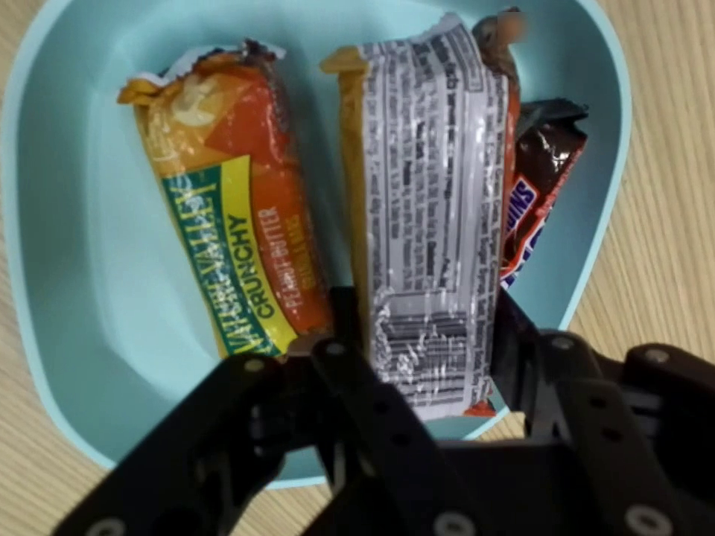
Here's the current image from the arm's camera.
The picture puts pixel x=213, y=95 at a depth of 13.5 cm.
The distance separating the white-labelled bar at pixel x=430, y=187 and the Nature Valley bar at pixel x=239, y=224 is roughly 5.4 cm.
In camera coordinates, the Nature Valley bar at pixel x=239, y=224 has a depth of 15.0 cm.
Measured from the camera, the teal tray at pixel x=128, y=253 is 17.4 cm away.
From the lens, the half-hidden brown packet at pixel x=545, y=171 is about 17.5 cm away.
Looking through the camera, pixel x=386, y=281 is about 14.2 cm away.
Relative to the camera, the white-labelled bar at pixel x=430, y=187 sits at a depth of 13.3 cm.
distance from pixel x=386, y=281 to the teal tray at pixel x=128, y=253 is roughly 8.9 cm
